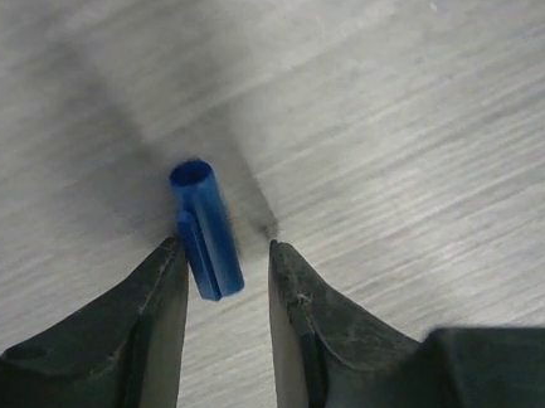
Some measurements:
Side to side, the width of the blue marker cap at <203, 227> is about 1.3 centimeters.
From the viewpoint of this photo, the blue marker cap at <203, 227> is 14.0 centimeters away.
